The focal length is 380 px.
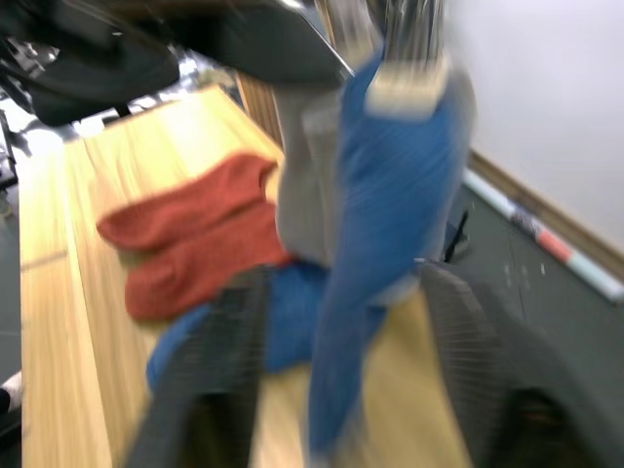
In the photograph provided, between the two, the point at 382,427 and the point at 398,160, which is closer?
the point at 398,160

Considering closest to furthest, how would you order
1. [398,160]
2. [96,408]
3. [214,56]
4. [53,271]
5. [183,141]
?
[398,160], [214,56], [96,408], [53,271], [183,141]

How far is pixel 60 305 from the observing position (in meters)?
0.314

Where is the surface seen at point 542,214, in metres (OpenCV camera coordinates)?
(0.644, -0.048, 1.063)

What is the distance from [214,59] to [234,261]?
0.756 feet

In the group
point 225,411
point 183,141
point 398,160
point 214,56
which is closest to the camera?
point 225,411

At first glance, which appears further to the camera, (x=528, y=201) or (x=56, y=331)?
(x=528, y=201)

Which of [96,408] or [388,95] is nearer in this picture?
[388,95]

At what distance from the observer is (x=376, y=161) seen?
0.335 ft

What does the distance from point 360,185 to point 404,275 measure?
28 millimetres

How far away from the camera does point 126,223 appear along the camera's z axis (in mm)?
363

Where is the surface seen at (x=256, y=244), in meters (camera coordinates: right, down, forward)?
(-0.053, 0.012, 0.358)

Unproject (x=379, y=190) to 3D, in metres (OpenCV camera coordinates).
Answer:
(0.018, -0.011, 0.103)

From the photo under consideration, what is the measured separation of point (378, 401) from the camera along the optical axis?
0.263 m

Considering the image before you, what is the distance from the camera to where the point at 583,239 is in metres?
1.016

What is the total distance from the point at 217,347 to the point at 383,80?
0.082 metres

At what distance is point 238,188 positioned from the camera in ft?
1.347

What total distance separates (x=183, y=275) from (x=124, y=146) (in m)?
0.255

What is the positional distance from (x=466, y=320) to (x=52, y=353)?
0.317 meters

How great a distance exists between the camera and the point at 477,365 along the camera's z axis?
0.068 m

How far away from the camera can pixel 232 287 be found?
8.4 cm

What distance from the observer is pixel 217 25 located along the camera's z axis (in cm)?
12.6

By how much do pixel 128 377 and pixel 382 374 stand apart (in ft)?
0.594
